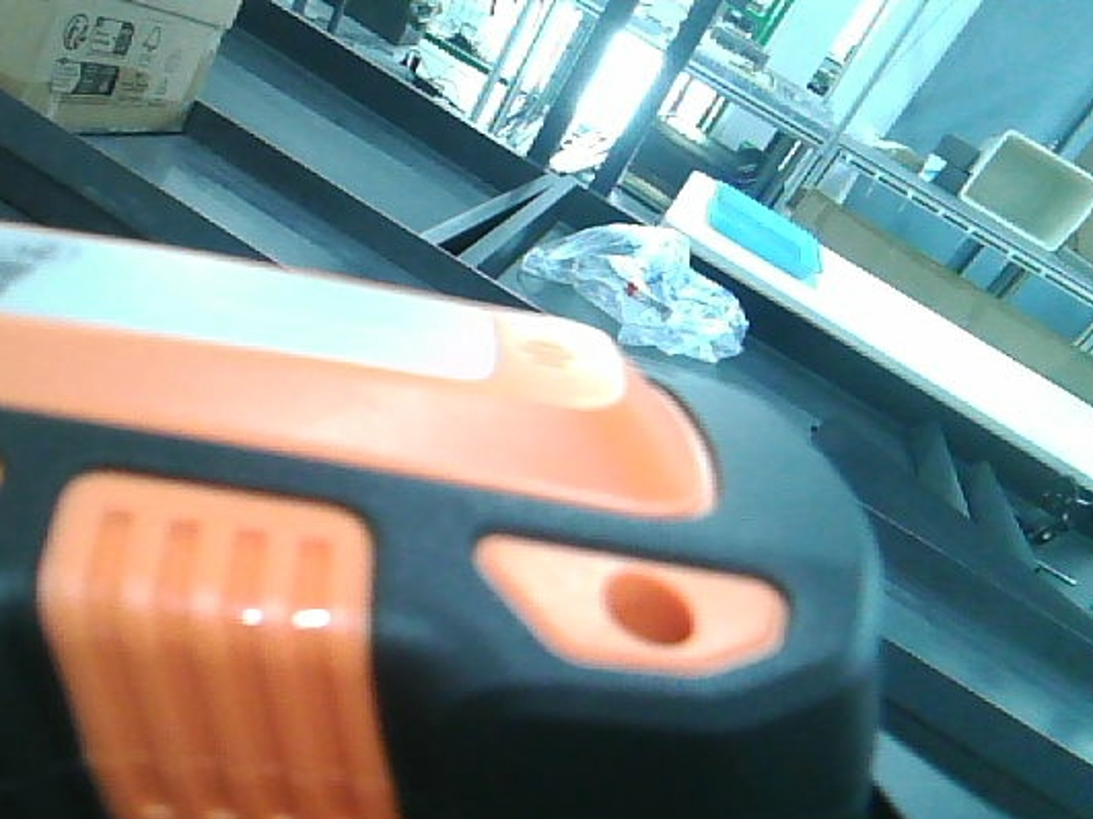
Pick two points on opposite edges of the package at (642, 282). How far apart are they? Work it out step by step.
Physical size: about 28.8 cm
Edge pixels: (575, 233), (738, 351)
Size in pixels = sqrt((738 - 575)^2 + (351 - 233)^2) = 201 px
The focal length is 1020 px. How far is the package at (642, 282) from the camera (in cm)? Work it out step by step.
Depth = focal length * physical size / size in pixels = 1020 * 28.8 / 201 = 146.1 cm
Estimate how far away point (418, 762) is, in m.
0.060
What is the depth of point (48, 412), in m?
0.066
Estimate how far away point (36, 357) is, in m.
0.071
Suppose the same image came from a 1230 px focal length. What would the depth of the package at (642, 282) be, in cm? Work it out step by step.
Depth = focal length * physical size / size in pixels = 1230 * 28.8 / 201 = 176.2 cm
